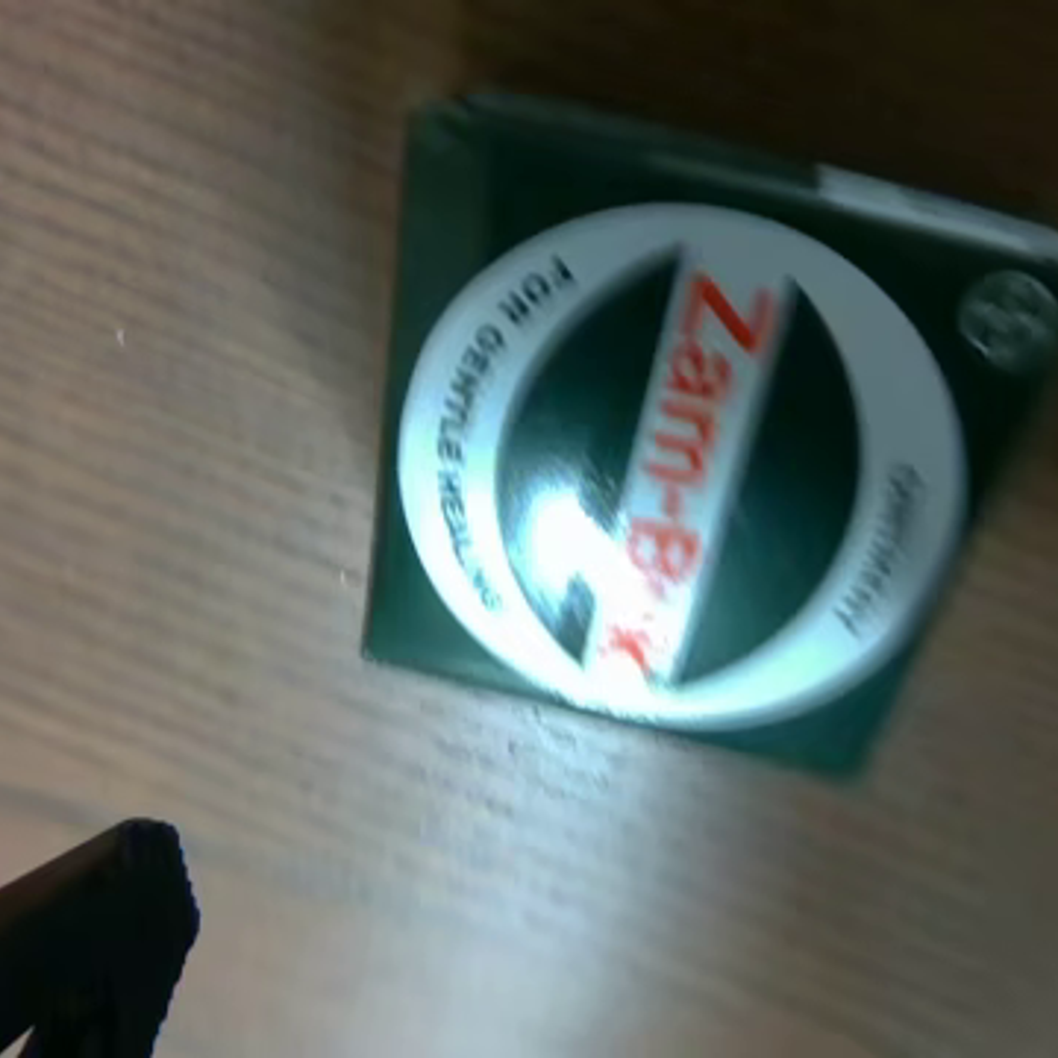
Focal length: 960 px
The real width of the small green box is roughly 6 centimetres.
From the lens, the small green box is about 9 centimetres away.
